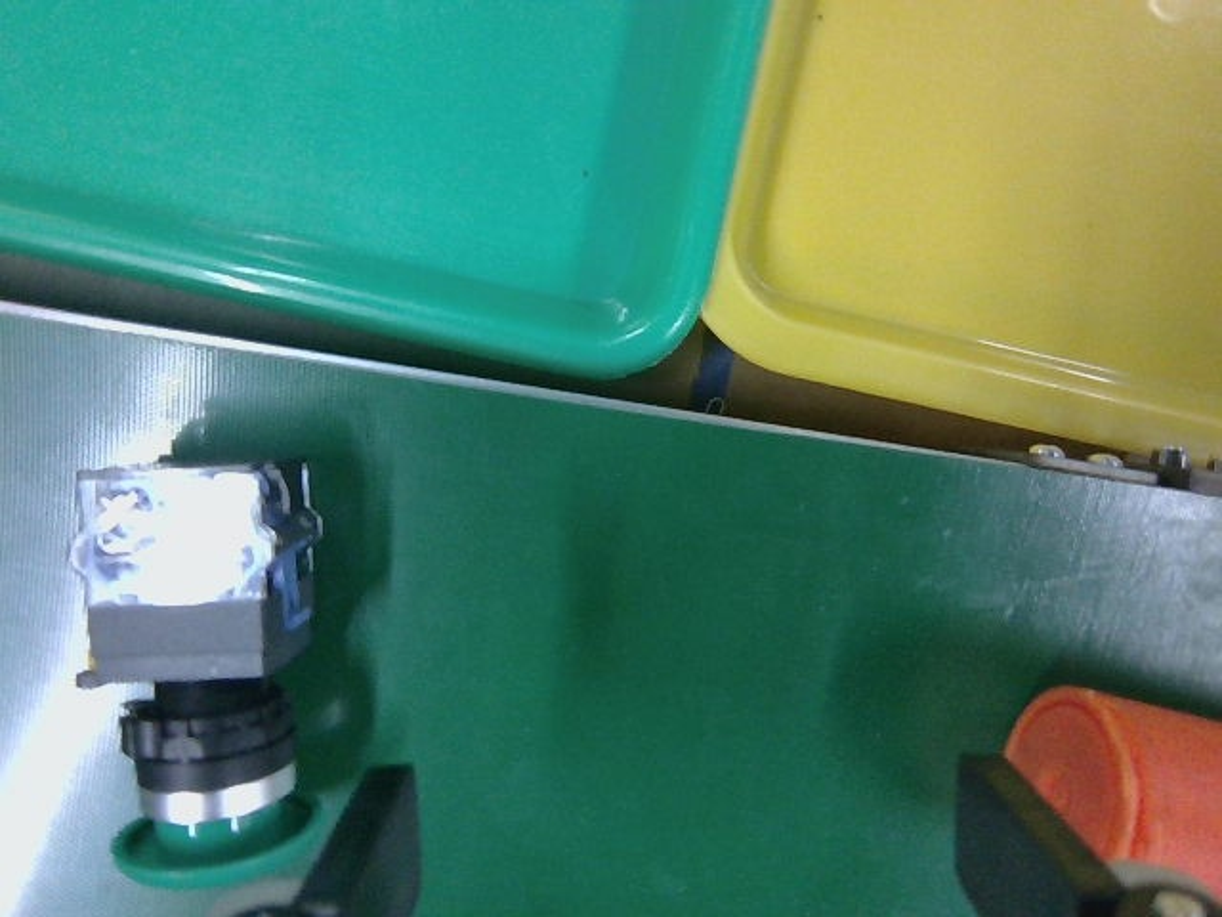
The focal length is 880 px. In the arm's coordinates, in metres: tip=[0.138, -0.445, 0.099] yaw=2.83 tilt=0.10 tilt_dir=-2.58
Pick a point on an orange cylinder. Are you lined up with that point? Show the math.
Orange cylinder: at (1127, 768)
Going straight down, the gripper lands at: (660, 722)
Gap right in the image ≈ 0.086 m
Gap up in the image ≈ -0.002 m
Image right, in the arm's axes = (cos(yaw), sin(yaw)) = (cos(2.83), sin(2.83)) = (-0.952, 0.307)
Image up, in the arm's axes = (-sin(yaw), cos(yaw)) = (-0.307, -0.952)
Move = gap right * image right + gap up * image up = 0.086 * (-0.952, 0.307) + (-0.002) * (-0.307, -0.952) = (-0.081, 0.028) m
Target = tip + move = (0.138, -0.445) + (-0.081, 0.028) = (0.057, -0.417) m
Distance to move = sqrt((-0.081)^2 + 0.028^2) = 0.086 m
Lined up (within 0.02 m)? 0.086 >= 0.02, so no
